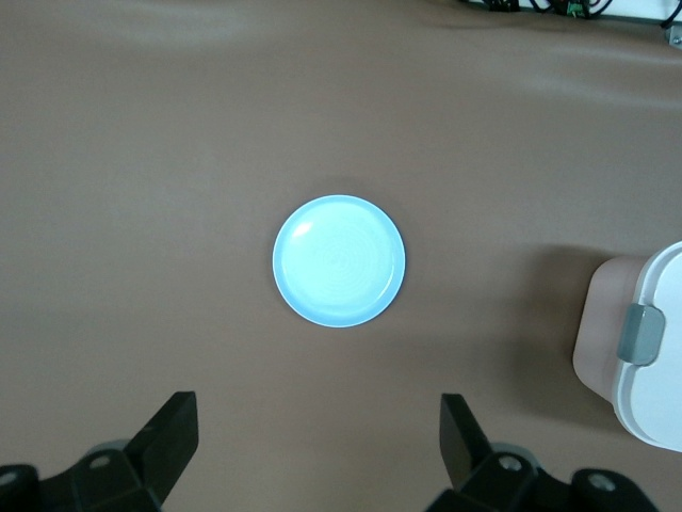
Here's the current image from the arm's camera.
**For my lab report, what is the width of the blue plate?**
7.3in

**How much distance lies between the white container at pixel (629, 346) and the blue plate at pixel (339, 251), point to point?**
14.5in

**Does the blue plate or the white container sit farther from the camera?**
the blue plate

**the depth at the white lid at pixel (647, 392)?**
17.9in

